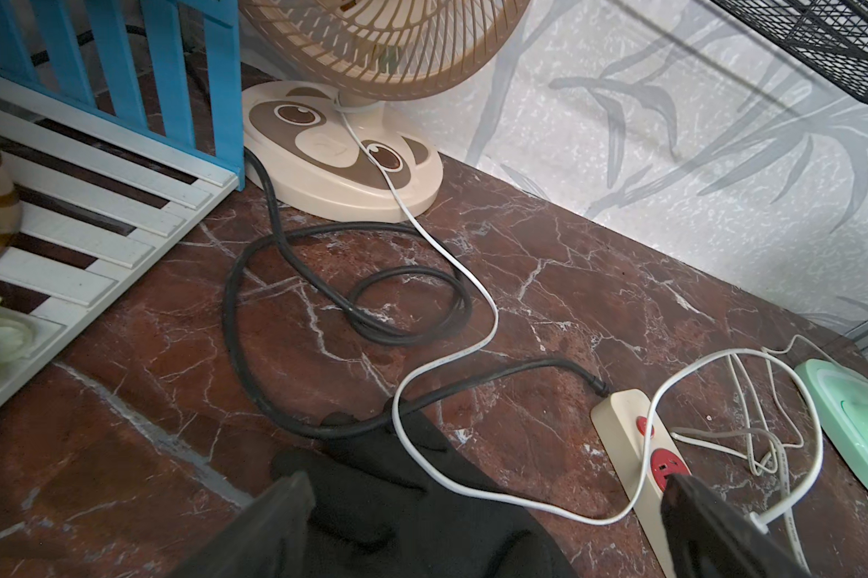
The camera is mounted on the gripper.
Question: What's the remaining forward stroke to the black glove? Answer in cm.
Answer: 5.3 cm

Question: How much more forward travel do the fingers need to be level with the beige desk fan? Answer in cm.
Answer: 26.6 cm

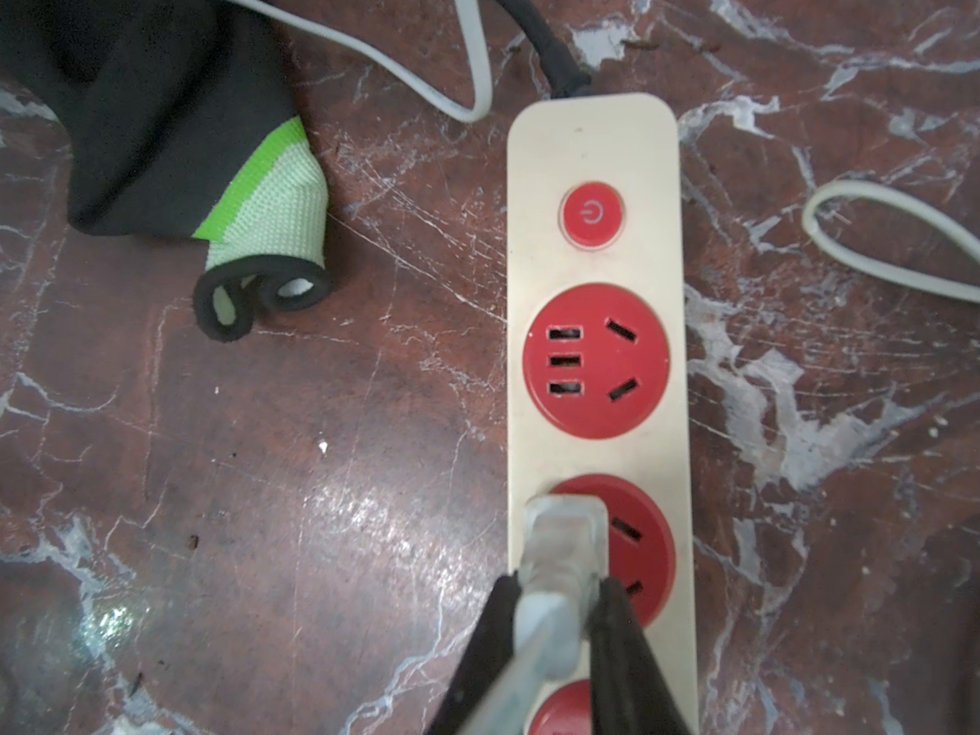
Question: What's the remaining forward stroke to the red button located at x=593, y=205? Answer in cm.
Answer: 5.7 cm

